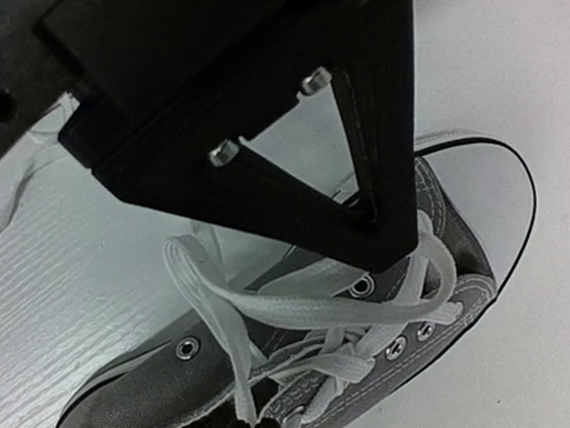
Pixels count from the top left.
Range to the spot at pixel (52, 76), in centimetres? Roughly 4.4 cm
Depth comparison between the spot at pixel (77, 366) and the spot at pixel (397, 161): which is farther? The spot at pixel (77, 366)
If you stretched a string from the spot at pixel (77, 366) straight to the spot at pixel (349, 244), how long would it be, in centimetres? Roughly 14.4 cm
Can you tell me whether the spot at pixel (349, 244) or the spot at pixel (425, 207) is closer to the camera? The spot at pixel (349, 244)
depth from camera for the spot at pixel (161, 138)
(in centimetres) Roughly 7.6 cm
